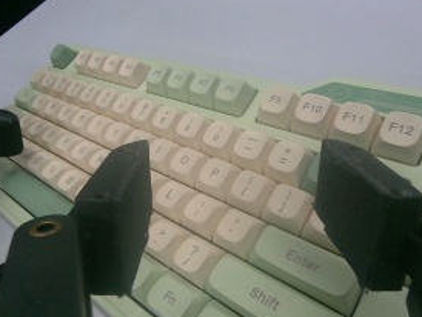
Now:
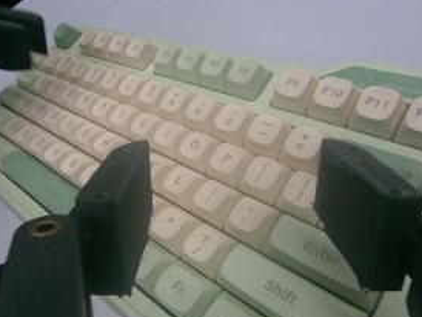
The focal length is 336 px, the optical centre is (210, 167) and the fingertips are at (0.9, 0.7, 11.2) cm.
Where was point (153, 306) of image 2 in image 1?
[146, 316]
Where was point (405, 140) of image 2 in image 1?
[380, 152]
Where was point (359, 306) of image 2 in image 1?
[339, 311]
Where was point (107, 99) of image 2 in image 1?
[101, 117]
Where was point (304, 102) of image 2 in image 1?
[286, 117]
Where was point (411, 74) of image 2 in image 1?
[388, 90]
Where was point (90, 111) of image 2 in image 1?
[85, 129]
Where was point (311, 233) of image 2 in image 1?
[294, 242]
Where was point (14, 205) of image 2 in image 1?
[13, 220]
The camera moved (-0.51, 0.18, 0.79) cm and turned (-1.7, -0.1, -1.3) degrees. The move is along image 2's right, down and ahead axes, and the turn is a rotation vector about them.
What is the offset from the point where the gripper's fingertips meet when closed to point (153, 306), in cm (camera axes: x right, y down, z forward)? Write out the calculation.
In image 1: (146, 316)
Lens distortion: small
Without the rotation = (146, 316) rotated by (1.7, 0.1, 1.3) degrees = (144, 303)
Shift in x = 144 - 153 = -9 px, too small to triangulate
Estimated depth ~ 12.8 cm
Right of the camera = (x - centre x) * depth / focal length = (153 - 210) * 12.8 / 336 = -2.2 cm
Down from the camera = (y - centre y) * depth / focal length = (306 - 167) * 12.8 / 336 = 5.3 cm
From the fingertips = (right, down, depth) - fingertips = (-2.2, 5.3, 12.8) - (0.9, 0.7, 11.2) = (-3.1, 4.6, 1.6) cm
If I closed now, would that point be between the fingertips? no
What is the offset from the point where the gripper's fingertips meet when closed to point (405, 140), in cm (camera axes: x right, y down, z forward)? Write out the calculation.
In image 1: (380, 152)
Lens distortion: small
Without the rotation = (380, 152) rotated by (1.7, 0.1, 1.3) degrees = (381, 146)
Shift in x = 381 - 405 = -24 px
Pixels from centre = 381 - 210 = 171 px
Depth = (focal length * move right - pixels from centre * move ahead) / shift = (336 * (-0.51) - 171 * 0.79) / (-24) = (-171.36 - 135.09) / (-24) = -306.45 / (-24) = 12.8 cm
Right of the camera = (x - centre x) * depth / focal length = (405 - 210) * 12.8 / 336 = 7.4 cm
Down from the camera = (y - centre y) * depth / focal length = (140 - 167) * 12.8 / 336 = -1.0 cm
From the fingertips = (right, down, depth) - fingertips = (7.4, -1.0, 12.8) - (0.9, 0.7, 11.2) = (6.5, -1.7, 1.6) cm
If I closed now, would that point be between the fingertips? no
